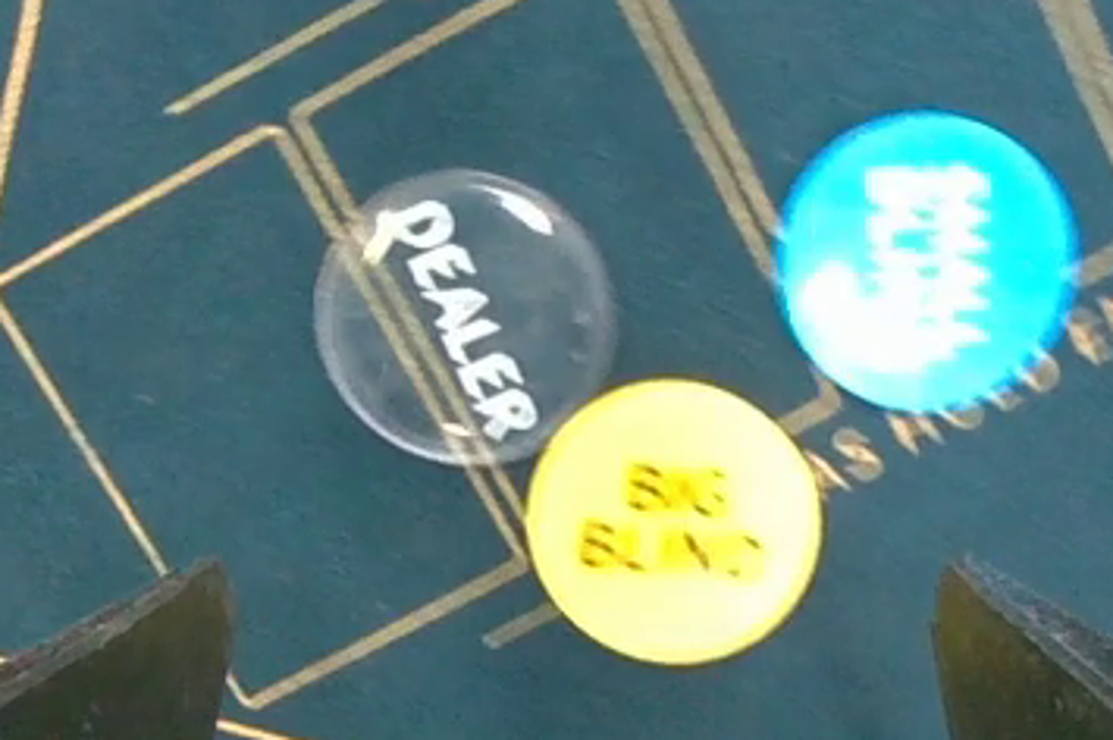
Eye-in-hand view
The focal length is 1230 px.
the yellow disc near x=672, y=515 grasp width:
5 centimeters
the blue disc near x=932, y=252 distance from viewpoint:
21 centimeters
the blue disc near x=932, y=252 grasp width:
5 centimeters
